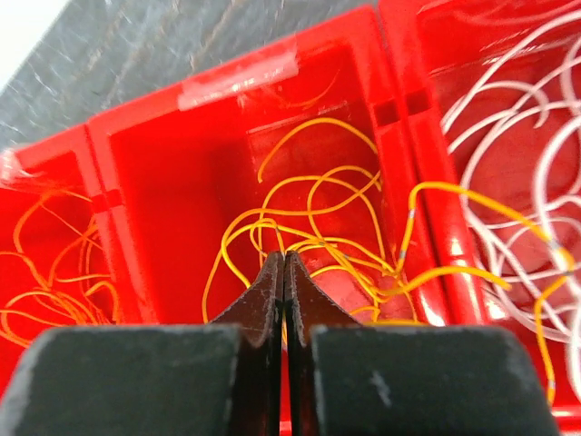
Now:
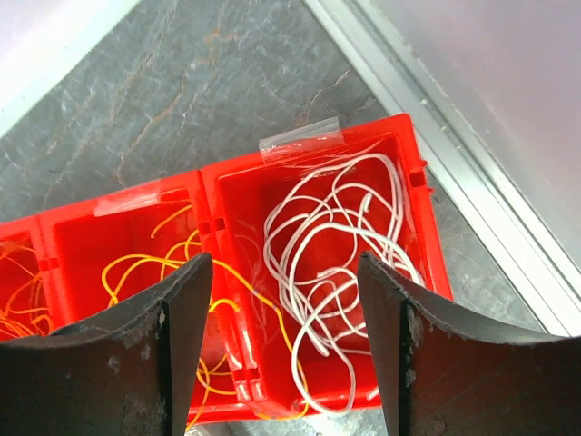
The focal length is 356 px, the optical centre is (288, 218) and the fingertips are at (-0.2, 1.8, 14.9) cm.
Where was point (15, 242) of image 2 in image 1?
[54, 181]
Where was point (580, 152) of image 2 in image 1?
out of view
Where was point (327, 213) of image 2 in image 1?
[536, 112]
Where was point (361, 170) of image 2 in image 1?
out of view
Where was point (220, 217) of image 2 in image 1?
[416, 89]
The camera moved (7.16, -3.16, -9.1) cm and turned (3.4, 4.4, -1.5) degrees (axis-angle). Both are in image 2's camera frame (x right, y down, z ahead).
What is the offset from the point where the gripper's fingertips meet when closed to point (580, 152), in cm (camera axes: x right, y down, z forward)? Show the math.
Same point in image 1: out of view, so can't triangulate
Depth by eye ~ 17.3 cm
Right of the camera ~ 14.4 cm
Down from the camera ~ -3.3 cm
From the fingertips = (right, down, depth) - fingertips = (14.4, -3.3, 17.3) - (-0.2, 1.8, 14.9) = (14.6, -5.1, 2.4) cm
Between the fingers? no
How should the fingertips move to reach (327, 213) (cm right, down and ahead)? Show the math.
Same point in image 1: (536, 112)
Lens distortion: small
With the camera's turn undone = (536, 112) rotated by (-3.4, -4.4, 1.5) degrees = (496, 145)
Parallax in x = 496 - 327 = 169 px
Pixels from centre = 496 - 288 = 208 px
Depth = (focal length * move right - pixels from centre * move ahead) / parallax = (356 * 7.16 - 208 * (-9.1)) / 169 = (2548.96 - (-1892.8)) / 169 = 4441.76 / 169 = 26.3 cm
Right of the camera = (x - centre x) * depth / focal length = (327 - 288) * 26.3 / 356 = 2.9 cm
Down from the camera = (y - centre y) * depth / focal length = (213 - 218) * 26.3 / 356 = -0.4 cm
From the fingertips = (right, down, depth) - fingertips = (2.9, -0.4, 26.3) - (-0.2, 1.8, 14.9) = (3.1, -2.2, 11.4) cm
Between the fingers? no
